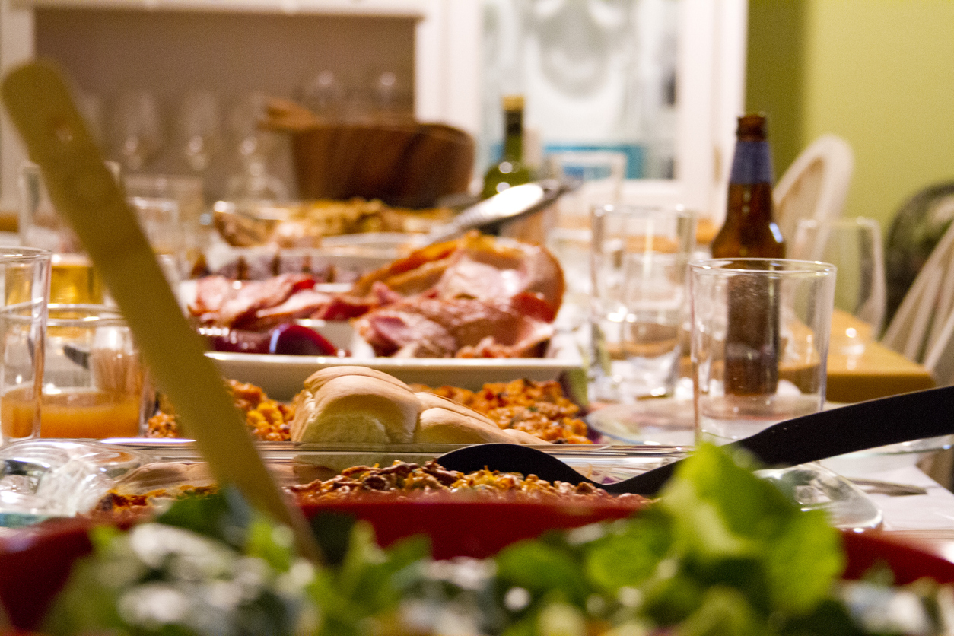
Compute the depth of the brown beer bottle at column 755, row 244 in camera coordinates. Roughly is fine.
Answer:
121 cm
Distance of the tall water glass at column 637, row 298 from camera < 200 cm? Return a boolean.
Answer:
true
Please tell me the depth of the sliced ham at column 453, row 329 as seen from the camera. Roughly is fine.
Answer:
116 cm
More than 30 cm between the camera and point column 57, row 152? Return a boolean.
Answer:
true
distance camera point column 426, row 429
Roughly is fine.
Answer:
84 cm
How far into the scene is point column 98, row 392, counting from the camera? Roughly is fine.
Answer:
100 cm
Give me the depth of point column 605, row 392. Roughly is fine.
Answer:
118 cm
